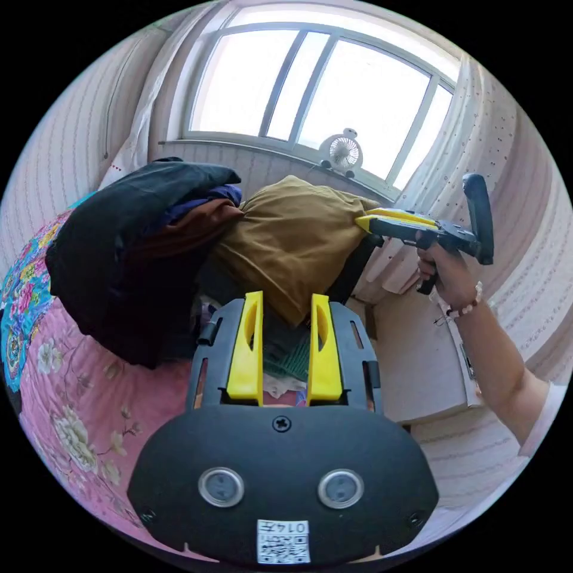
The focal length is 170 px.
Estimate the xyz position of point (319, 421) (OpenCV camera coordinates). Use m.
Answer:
(0.010, 0.043, 0.046)

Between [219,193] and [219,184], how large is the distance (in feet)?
0.064

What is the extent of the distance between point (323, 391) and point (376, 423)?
0.025m

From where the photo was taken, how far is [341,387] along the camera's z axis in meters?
0.063

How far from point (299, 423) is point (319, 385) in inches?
0.81

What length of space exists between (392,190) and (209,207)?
1301 mm

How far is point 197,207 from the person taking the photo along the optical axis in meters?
0.206

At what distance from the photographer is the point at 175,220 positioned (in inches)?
7.31

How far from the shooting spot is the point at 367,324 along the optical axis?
1.405 meters

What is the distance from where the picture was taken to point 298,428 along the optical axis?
0.044 meters

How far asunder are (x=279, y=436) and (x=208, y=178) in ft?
0.953

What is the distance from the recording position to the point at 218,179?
22.2cm

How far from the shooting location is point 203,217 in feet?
0.705

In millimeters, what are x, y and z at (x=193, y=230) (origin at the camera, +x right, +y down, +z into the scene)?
(-143, -92, 215)

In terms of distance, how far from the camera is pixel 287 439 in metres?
0.041

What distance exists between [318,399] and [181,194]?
9.77 inches

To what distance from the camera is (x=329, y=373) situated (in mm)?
68

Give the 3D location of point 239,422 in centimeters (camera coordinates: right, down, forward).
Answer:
(-1.7, 4.3, 4.5)
